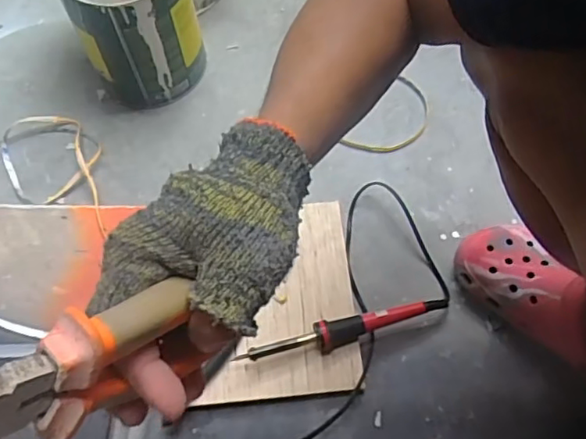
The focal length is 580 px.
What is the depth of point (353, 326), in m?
0.613
